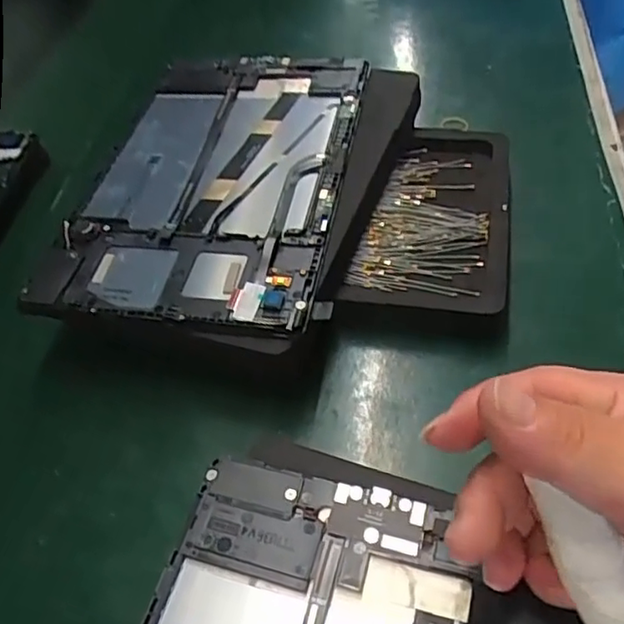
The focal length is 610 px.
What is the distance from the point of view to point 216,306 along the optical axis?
29.4cm

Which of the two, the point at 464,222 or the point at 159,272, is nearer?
the point at 159,272

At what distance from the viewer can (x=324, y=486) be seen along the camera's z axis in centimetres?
25.0

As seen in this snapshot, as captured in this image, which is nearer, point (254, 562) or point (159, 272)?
point (254, 562)

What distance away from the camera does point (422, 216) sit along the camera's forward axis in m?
0.363

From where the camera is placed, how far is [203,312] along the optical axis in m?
0.293

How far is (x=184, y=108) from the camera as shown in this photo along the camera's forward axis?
41.3cm

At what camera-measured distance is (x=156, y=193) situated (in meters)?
0.352

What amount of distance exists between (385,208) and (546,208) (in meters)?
0.102

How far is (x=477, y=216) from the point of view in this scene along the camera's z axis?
35.6 centimetres

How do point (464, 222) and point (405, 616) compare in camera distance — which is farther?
point (464, 222)

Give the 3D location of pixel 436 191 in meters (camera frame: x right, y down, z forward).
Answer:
(0.078, -0.076, 0.382)

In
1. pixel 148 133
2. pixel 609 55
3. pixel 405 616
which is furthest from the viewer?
pixel 609 55

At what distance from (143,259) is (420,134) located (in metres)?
0.203

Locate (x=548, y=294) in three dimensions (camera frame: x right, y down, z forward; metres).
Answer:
(0.129, -0.009, 0.331)

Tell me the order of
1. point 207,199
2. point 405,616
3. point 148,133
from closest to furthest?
point 405,616 < point 207,199 < point 148,133

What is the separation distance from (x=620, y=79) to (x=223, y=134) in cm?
71.8

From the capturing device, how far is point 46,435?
31.3 centimetres

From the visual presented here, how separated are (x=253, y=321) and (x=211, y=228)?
7.0 centimetres

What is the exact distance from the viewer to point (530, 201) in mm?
379

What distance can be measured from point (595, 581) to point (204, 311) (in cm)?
19.5

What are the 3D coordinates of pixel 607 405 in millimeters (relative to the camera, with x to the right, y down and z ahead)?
(84, 27, 173)

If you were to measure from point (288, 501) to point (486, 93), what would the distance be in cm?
37.2
